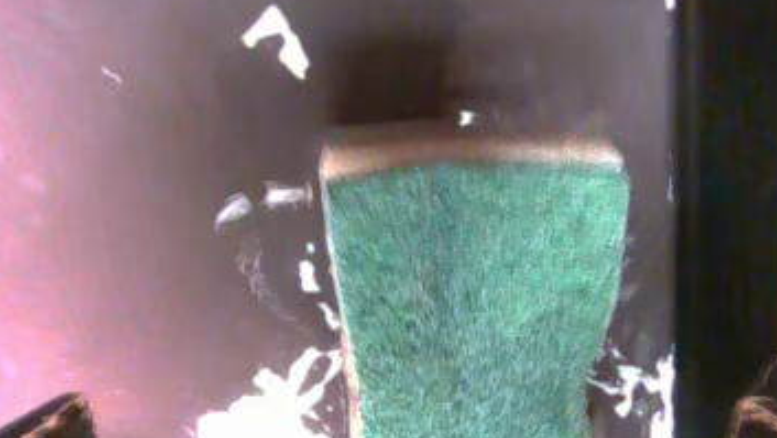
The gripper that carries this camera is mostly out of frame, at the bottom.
Q: Is the sponge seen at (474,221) left or right of the robot hand?
A: For the sponge, it's right.
Q: How far do you have to raise or lower the gripper, in its own frame, to point straight at the sponge?
A: Jog 1.3 centimeters up.
Q: Is the gripper going to be short of the sponge even after moving 2 centimeters in the direction it points?
A: yep
